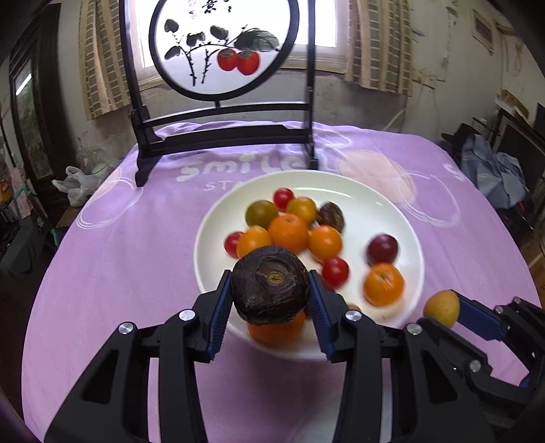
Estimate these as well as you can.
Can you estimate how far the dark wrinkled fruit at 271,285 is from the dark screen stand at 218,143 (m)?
0.358 m
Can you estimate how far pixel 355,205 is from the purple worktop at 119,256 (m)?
0.337 m
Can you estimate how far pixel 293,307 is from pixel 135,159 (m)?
0.500 m
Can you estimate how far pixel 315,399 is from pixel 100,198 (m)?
0.467 m
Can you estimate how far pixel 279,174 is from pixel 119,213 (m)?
0.275 m
